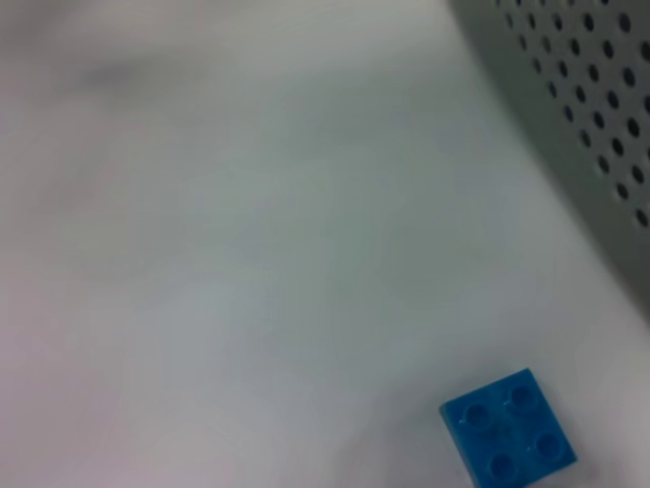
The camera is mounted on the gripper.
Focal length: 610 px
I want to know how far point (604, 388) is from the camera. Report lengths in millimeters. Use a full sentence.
From the viewpoint of this photo, point (604, 388) is 211 millimeters away.

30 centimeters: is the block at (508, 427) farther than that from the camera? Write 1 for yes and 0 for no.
0

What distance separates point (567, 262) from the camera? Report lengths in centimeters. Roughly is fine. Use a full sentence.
The distance between the lens and point (567, 262) is 23 centimeters.

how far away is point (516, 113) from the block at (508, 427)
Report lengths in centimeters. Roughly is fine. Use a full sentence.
The vector from the block at (508, 427) to point (516, 113) has a length of 11 centimeters.

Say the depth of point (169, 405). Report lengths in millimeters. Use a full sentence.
The estimated depth of point (169, 405) from the camera is 210 millimeters.

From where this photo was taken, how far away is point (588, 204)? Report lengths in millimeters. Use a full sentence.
In this image, the depth of point (588, 204) is roughly 210 millimeters.

